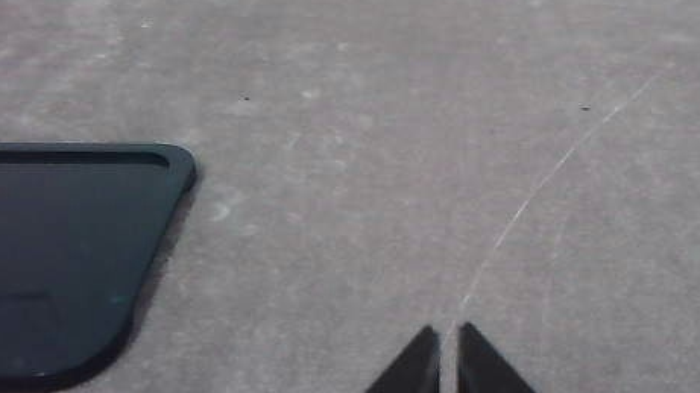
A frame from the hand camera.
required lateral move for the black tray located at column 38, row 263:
left
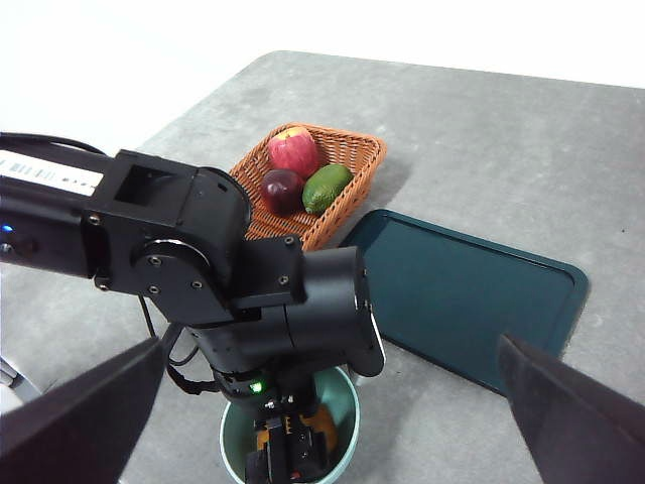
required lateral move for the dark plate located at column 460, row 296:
right
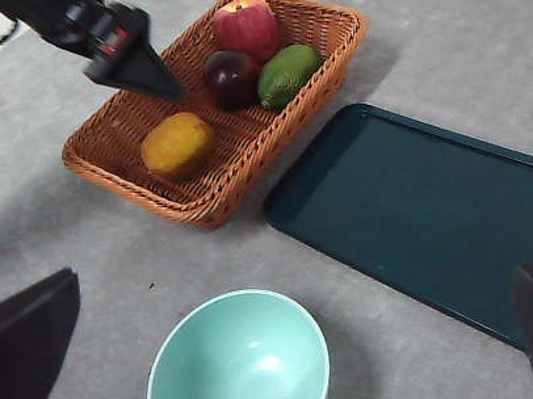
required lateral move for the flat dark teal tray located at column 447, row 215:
right
